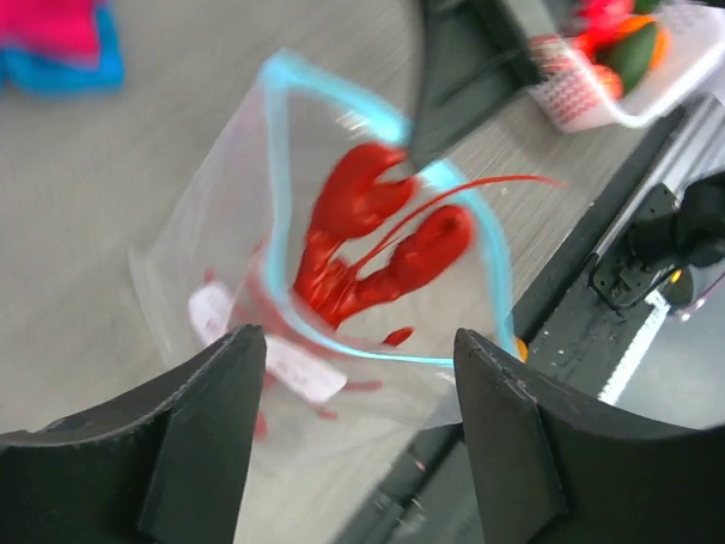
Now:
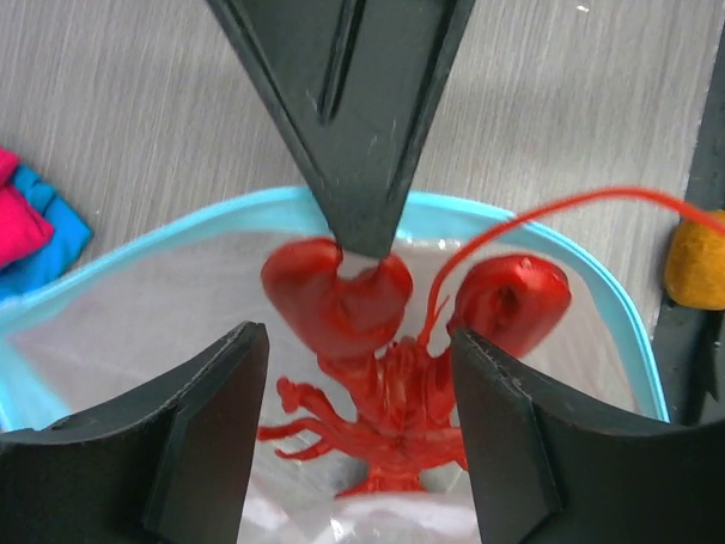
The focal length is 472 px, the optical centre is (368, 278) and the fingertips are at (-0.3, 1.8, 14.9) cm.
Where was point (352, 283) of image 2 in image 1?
[379, 184]
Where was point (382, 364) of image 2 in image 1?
[330, 263]
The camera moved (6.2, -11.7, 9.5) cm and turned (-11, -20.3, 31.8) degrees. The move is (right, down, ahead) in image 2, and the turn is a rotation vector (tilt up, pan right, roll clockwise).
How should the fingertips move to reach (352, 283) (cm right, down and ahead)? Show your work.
Match in image 1: (379, 184)
Lens distortion: small
Without the rotation = (379, 184) rotated by (11, 20.3, -31.8) degrees = (466, 42)
Parallax in y = 42 - 283 = -241 px
Pixels from centre = 42 - 278 = -236 px
Depth = (focal length * move down - pixels from centre * move ahead) / parallax = (472 * (-11.7) - (-236) * 9.5) / (-241) = (-5522.4 - (-2242)) / (-241) = -3280.4 / (-241) = 13.6 cm
Right of the camera = (x - centre x) * depth / focal length = (352 - 368) * 13.6 / 472 = -0.5 cm
Down from the camera = (y - centre y) * depth / focal length = (283 - 278) * 13.6 / 472 = 0.1 cm
From the fingertips = (right, down, depth) - fingertips = (-0.5, 0.1, 13.6) - (-0.3, 1.8, 14.9) = (-0.2, -1.7, -1.3) cm
Between the fingers? no
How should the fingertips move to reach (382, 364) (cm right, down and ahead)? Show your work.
Match in image 1: (330, 263)
Lens distortion: small
Without the rotation = (330, 263) rotated by (11, 20.3, -31.8) degrees = (465, 149)
Parallax in y = 149 - 364 = -215 px
Pixels from centre = 149 - 278 = -129 px
Depth = (focal length * move down - pixels from centre * move ahead) / parallax = (472 * (-11.7) - (-129) * 9.5) / (-215) = (-5522.4 - (-1225.5)) / (-215) = -4296.9 / (-215) = 20.0 cm
Right of the camera = (x - centre x) * depth / focal length = (382 - 368) * 20.0 / 472 = 0.6 cm
Down from the camera = (y - centre y) * depth / focal length = (364 - 278) * 20.0 / 472 = 3.6 cm
From the fingertips = (right, down, depth) - fingertips = (0.6, 3.6, 20.0) - (-0.3, 1.8, 14.9) = (0.9, 1.8, 5.1) cm
Between the fingers? no
